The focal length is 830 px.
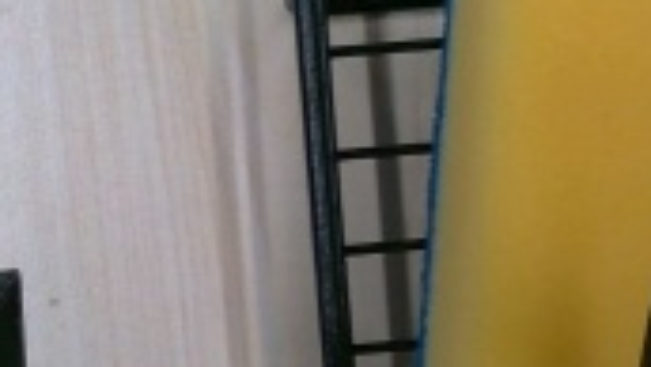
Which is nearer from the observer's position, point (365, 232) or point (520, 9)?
point (520, 9)

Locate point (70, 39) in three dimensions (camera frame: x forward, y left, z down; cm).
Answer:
(18.0, 5.7, -3.2)

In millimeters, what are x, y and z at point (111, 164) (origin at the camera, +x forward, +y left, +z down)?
(179, 47, -4)

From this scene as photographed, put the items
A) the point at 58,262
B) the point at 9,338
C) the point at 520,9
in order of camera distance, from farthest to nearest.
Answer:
the point at 58,262 > the point at 520,9 > the point at 9,338

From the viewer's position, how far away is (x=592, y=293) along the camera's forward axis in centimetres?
11.6

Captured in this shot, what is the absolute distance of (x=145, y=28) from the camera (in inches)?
7.16

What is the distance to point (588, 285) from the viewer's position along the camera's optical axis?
0.382ft

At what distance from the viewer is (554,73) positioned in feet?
0.39

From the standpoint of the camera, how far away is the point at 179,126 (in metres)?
0.18

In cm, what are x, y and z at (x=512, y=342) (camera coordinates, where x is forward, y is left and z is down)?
(11.6, -2.6, 2.2)

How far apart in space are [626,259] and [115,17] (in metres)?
0.12

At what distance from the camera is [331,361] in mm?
138

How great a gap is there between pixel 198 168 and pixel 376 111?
4.1cm

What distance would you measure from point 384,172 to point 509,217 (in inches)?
2.70

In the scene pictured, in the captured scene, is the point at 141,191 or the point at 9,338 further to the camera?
the point at 141,191

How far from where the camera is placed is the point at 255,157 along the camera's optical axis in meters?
0.18

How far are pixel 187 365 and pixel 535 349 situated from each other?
87mm

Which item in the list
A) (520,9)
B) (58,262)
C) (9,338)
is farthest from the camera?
(58,262)

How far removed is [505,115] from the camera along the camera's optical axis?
11.9cm

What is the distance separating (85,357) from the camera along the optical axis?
176mm

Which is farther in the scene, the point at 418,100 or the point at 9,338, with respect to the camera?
the point at 418,100

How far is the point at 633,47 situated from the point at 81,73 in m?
0.11
